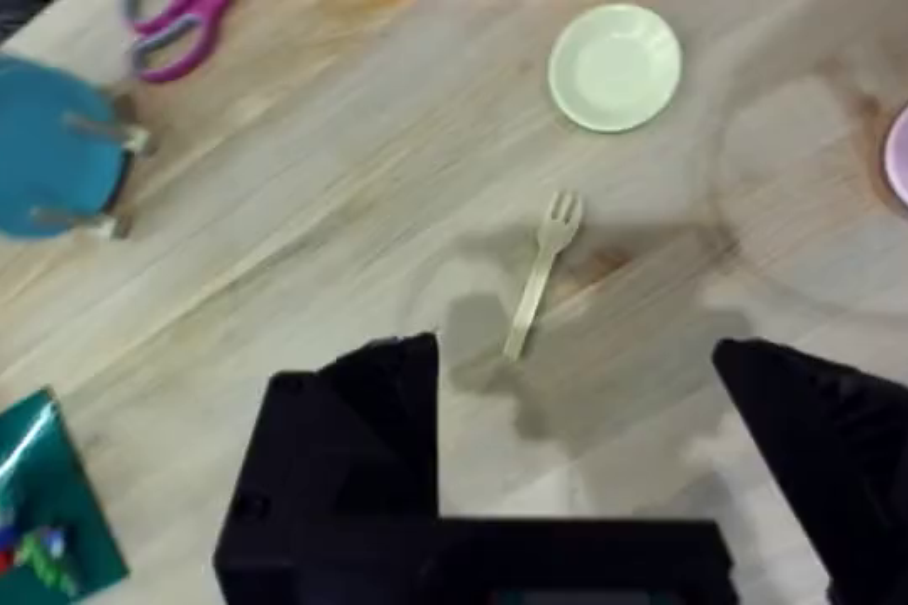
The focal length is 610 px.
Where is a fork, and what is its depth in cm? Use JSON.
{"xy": [562, 220], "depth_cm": 39.9}
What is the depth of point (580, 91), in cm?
39.3
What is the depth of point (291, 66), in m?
0.441
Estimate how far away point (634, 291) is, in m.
0.392
